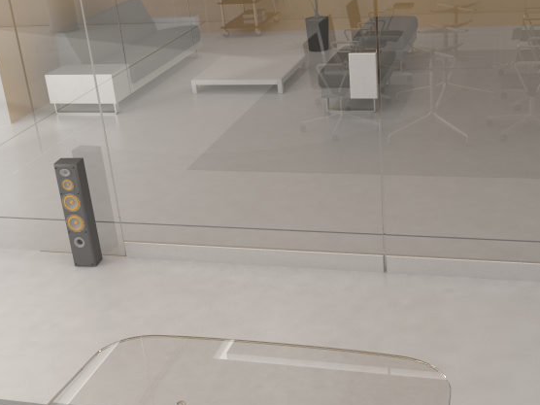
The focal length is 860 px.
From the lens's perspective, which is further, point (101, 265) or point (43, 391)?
point (101, 265)

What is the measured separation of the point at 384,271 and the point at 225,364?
224 cm

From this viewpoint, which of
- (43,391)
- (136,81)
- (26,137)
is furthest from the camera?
(26,137)

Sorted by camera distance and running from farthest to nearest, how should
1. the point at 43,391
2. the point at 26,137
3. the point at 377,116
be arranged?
the point at 26,137 > the point at 377,116 > the point at 43,391

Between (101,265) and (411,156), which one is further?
(101,265)

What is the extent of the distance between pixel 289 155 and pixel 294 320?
38.0 inches

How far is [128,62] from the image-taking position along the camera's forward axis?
5081mm

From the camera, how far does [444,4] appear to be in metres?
4.43

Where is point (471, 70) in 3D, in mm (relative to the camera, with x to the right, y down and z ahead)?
(1053, -688, 4516)

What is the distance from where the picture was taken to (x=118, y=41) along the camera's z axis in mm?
5044

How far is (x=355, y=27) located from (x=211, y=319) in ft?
5.82

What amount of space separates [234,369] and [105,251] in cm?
285

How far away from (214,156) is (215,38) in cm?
71

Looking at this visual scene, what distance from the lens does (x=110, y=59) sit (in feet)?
16.8

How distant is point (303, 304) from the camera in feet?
16.0

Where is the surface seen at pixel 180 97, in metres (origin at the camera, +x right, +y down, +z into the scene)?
(-0.52, -0.61, 5.07)

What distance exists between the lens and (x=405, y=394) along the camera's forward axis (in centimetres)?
280

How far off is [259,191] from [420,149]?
100 cm

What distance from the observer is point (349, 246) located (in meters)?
5.14

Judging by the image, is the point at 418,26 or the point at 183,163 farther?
the point at 183,163

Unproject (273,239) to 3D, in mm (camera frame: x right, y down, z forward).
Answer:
(21, 227, 5268)

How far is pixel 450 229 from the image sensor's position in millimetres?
4903

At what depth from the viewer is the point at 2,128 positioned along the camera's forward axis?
554 centimetres
